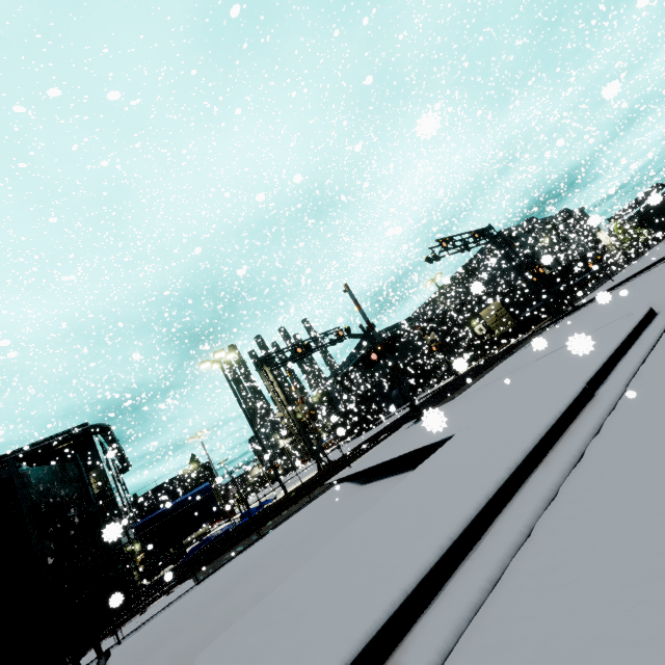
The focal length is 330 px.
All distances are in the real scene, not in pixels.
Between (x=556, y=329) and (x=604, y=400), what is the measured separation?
57.5 ft

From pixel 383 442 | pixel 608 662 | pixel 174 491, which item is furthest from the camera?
pixel 174 491

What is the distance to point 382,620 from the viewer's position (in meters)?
2.46

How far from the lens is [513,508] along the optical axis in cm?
323

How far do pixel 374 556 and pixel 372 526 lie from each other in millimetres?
1060

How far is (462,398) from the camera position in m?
12.6

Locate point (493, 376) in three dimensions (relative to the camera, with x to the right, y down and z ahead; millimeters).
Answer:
(7831, 2154, 16219)

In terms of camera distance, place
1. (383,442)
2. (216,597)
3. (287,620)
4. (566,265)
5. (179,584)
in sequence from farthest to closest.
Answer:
(566,265) > (383,442) > (179,584) > (216,597) > (287,620)

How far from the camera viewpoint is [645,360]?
528cm

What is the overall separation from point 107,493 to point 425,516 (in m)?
32.9

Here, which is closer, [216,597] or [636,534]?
[636,534]

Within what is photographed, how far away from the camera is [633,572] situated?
1955mm

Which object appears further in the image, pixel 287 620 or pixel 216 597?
pixel 216 597

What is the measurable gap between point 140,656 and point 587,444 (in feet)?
32.9

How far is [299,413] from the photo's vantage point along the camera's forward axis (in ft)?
78.3

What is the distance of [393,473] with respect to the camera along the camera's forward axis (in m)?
9.97

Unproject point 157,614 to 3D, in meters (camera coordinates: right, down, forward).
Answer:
(-4.79, 7.72, 9.09)

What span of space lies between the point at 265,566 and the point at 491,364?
17989mm

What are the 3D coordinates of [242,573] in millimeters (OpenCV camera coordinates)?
(-2399, 6421, 8875)

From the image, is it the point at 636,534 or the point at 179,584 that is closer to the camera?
the point at 636,534

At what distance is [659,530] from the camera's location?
6.91ft

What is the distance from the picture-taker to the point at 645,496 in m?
2.48

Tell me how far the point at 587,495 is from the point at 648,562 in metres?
1.03
